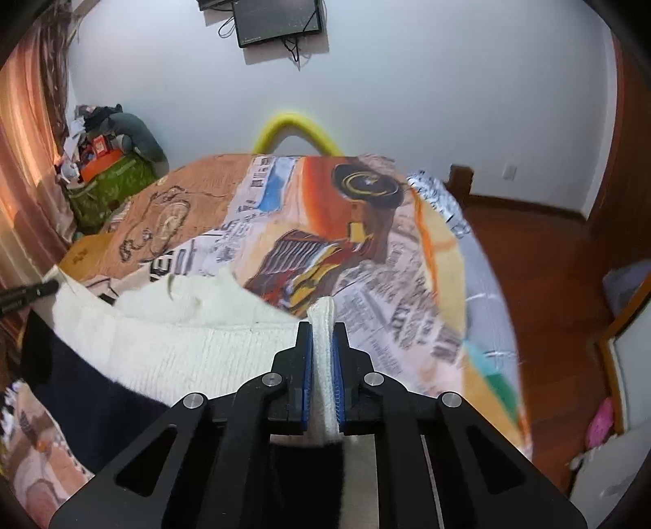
what is distance between the sweater seen at (183, 346) and pixel (170, 309)
A) 12.3 cm B) 26.9 cm
A
Work out how far the sweater seen at (183, 346) is from the camera's viewpoint.
A) 7.5 cm B) 32.7 cm C) 15.7 cm D) 68.2 cm
C
Do you think pixel (170, 309) or pixel (143, 140) is closer to the camera?
A) pixel (170, 309) B) pixel (143, 140)
A
What depth does the camera see pixel (526, 204) at?
A) 32.1 cm B) 117.8 cm C) 61.5 cm
B
Identify whichever of pixel (358, 116) and pixel (149, 305) lies farther from the camera.
A) pixel (358, 116) B) pixel (149, 305)
A
